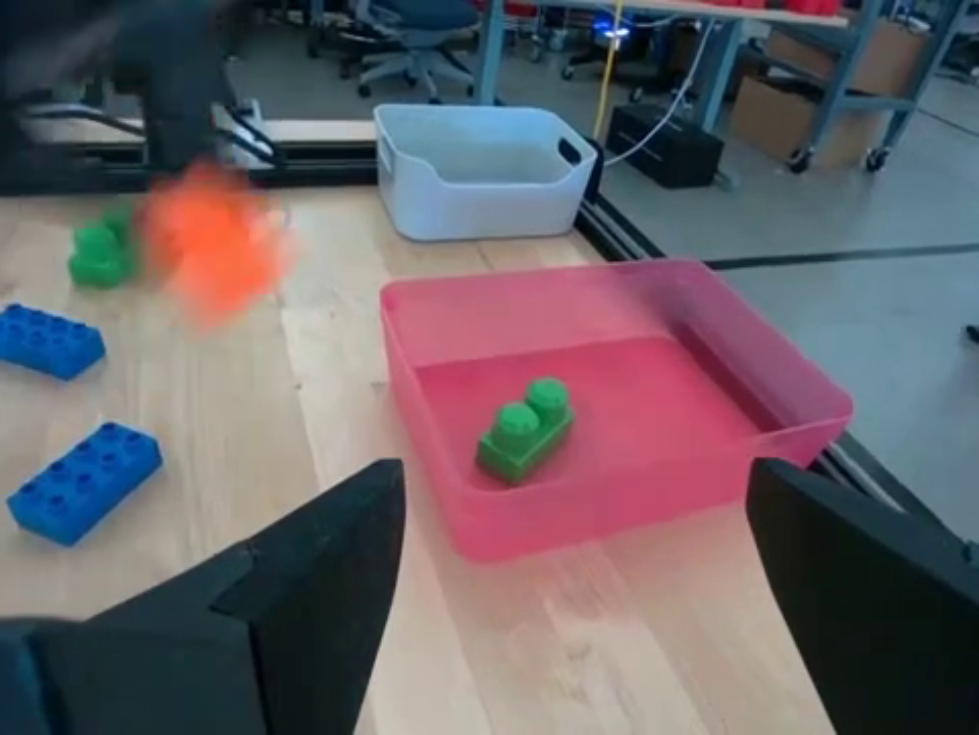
toward the pink tray at pixel x=702, y=397, the camera-relative depth direction for the blue block at pixel x=64, y=501: farther
The pink tray at pixel x=702, y=397, as compared with the blue block at pixel x=64, y=501, is found further to the right in the image.
camera-frame move from the green block at pixel x=531, y=429 to the blue block at pixel x=64, y=501: 21.9 centimetres left, 2.8 centimetres down and 6.6 centimetres back
